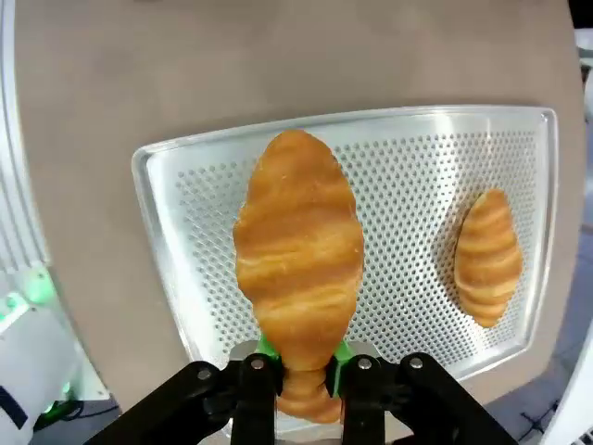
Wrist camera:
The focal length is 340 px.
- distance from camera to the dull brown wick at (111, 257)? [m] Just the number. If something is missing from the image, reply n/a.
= n/a
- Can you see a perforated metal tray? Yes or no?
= yes
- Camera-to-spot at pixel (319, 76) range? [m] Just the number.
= 0.240
